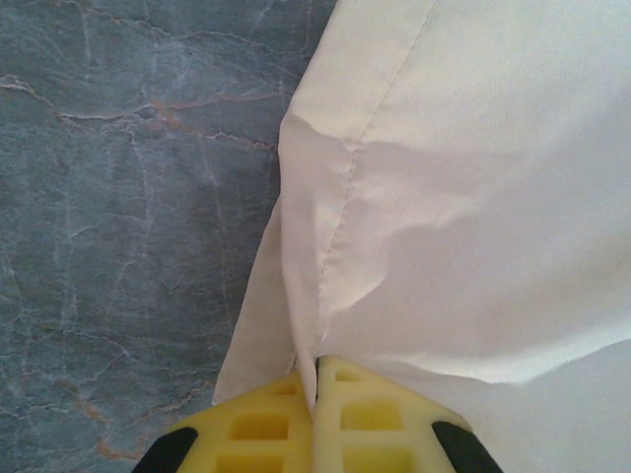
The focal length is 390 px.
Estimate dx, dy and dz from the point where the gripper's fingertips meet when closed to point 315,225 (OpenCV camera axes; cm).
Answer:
(0.0, -3.8, 2.5)

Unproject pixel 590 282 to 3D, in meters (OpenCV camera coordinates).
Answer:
(0.095, 0.015, 0.131)

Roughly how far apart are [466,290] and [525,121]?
0.058 m

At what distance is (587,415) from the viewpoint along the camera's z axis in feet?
0.460

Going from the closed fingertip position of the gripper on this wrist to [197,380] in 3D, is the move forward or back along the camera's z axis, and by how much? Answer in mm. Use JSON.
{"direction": "forward", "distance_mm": 25}

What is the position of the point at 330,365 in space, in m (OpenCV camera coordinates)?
(0.005, 0.029, 0.089)

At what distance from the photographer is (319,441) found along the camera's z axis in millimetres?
59

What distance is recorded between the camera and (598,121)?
128mm

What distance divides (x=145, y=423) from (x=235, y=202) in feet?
0.238

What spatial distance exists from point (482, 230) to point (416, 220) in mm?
23

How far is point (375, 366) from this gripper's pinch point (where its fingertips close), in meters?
0.034

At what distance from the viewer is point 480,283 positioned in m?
0.126

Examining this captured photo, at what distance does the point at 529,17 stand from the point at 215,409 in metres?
0.146

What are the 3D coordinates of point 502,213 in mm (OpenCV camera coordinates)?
(62, -8, 126)

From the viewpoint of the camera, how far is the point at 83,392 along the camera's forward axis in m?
0.113

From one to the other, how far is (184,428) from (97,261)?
67 mm

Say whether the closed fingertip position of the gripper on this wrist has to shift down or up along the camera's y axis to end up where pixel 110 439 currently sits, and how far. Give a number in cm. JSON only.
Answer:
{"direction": "down", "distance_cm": 2.6}

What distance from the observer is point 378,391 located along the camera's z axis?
7.4cm

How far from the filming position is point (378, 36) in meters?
0.119

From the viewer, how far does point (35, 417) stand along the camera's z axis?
0.366ft

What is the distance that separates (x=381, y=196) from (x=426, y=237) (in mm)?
20

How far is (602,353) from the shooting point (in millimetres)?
137
